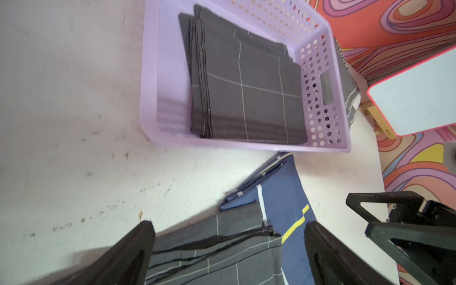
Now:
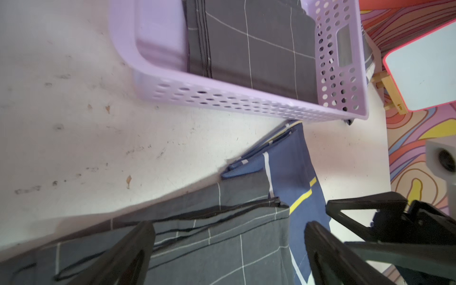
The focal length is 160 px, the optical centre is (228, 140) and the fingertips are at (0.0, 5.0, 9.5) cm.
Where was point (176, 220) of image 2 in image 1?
[179, 250]
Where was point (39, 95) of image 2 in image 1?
[75, 149]
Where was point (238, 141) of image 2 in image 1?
[234, 175]
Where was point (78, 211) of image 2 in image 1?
[99, 243]
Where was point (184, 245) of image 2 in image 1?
[186, 274]
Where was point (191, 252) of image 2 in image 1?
[191, 280]
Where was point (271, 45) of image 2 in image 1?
[262, 91]
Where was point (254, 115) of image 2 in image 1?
[248, 151]
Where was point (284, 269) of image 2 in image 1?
out of view
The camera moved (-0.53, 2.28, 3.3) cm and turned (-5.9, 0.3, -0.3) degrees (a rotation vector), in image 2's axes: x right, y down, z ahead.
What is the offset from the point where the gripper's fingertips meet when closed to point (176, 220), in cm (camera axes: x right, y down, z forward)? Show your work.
In image 1: (179, 250)
Lens distortion: small
With the camera's turn undone = (179, 250) rotated by (5.9, -0.3, 0.3) degrees = (181, 227)
Shift in y = 227 - 220 = 7 px, too small to triangulate
Depth ≈ 15.3 cm
Right of the camera ≈ -5.0 cm
Down from the camera ≈ 7.2 cm
From the fingertips = (right, down, depth) - fingertips = (-5.0, 7.2, 15.3) - (0.0, 5.0, 9.5) = (-5.0, 2.2, 5.8) cm
Would the fingertips close on that exact spot? no
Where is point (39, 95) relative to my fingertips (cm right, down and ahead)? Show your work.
In image 1: (75, 149)
Lens distortion: small, but non-square pixels can throw off triangulation
Depth ≈ 11.7 cm
Right of the camera ≈ -13.9 cm
Down from the camera ≈ -3.1 cm
From the fingertips = (right, down, depth) - fingertips = (-13.9, -3.1, 11.7) - (0.0, 5.0, 9.5) = (-13.9, -8.1, 2.2) cm
Would the fingertips close on that exact spot? no
